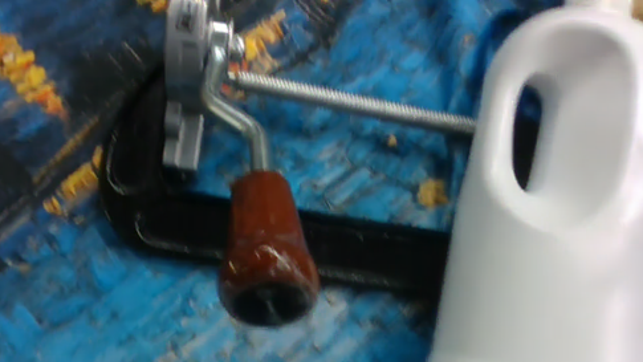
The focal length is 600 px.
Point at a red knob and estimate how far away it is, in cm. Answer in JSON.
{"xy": [268, 272], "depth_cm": 21.9}
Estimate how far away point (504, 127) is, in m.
0.362
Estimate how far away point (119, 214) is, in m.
0.389
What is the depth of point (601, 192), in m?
0.325
